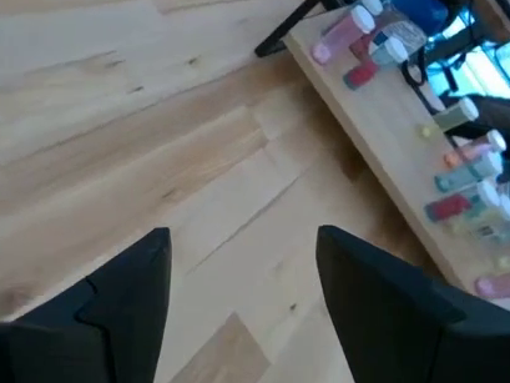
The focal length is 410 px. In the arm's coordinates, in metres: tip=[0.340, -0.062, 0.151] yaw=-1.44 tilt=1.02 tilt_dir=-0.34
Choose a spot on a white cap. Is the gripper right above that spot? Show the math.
White cap: at (362, 16)
Spot straight below the gripper: (55, 324)
Offset right in the image ~ 0.196 m
Offset up in the image ~ 0.274 m
Image right, in the arm's axes = (cos(yaw), sin(yaw)) = (cos(-1.44), sin(-1.44)) = (0.130, -0.991)
Image up, in the arm's axes = (-sin(yaw), cos(yaw)) = (0.991, 0.130)
Move = offset right * image right + offset up * image up = 0.196 * (0.130, -0.991) + 0.274 * (0.991, 0.130) = (0.297, -0.159) m
Target = tip + move = (0.340, -0.062) + (0.297, -0.159) = (0.637, -0.221) m
Distance to move = sqrt(0.297**2 + (-0.159)**2) = 0.337 m
Lined up (within 0.02 m)? 0.337 >= 0.02, so no
